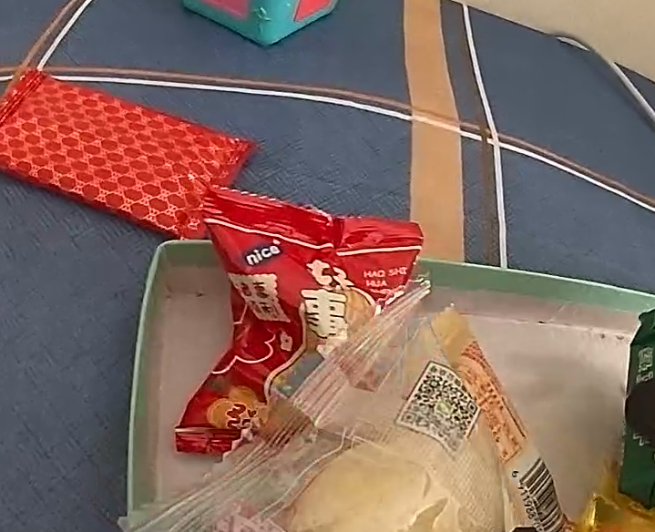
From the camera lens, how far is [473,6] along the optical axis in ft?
1.244

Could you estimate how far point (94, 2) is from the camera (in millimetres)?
289

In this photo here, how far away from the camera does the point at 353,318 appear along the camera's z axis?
0.519 feet

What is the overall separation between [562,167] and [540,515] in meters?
0.206

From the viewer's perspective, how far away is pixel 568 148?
0.304 m

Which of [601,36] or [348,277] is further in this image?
[601,36]

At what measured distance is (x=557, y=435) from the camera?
8.08 inches

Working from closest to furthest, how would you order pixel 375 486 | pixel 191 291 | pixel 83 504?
pixel 375 486
pixel 83 504
pixel 191 291

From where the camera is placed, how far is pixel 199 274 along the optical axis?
19.2cm

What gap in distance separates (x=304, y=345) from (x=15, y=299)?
11.5 centimetres

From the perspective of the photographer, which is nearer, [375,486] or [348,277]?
[375,486]

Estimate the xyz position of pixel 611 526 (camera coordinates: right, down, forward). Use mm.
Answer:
(91, 80, 148)

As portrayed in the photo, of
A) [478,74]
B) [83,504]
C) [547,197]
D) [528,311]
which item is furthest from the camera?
[478,74]

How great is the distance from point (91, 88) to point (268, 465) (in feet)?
0.717

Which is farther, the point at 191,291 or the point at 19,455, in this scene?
the point at 191,291

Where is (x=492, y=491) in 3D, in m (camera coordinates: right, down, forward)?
(0.035, 0.047, 0.107)

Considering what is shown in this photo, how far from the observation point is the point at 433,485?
0.099 m

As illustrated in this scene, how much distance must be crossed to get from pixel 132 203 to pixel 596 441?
0.212 metres

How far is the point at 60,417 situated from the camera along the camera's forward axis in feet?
0.556

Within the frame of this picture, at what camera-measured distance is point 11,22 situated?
0.269m

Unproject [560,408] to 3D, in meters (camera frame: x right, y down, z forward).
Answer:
(0.097, 0.057, 0.212)

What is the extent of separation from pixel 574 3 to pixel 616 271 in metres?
0.235

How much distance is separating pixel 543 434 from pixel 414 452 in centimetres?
12.7
